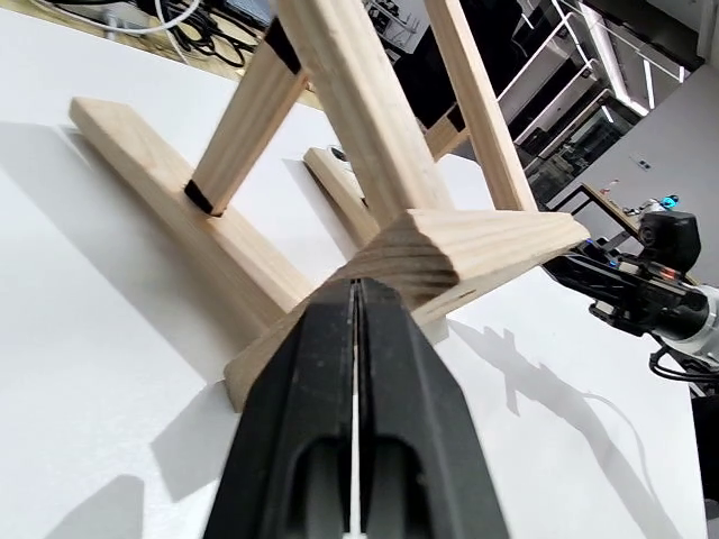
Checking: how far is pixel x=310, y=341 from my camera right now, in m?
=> Roughly 0.067 m
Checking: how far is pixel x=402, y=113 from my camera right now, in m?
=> Roughly 0.124 m
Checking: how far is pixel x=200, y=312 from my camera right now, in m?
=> Roughly 0.193 m
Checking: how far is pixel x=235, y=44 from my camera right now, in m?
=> Roughly 0.520 m
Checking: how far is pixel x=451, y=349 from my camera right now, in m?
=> Roughly 0.308 m
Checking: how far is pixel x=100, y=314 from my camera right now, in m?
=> Roughly 0.162 m
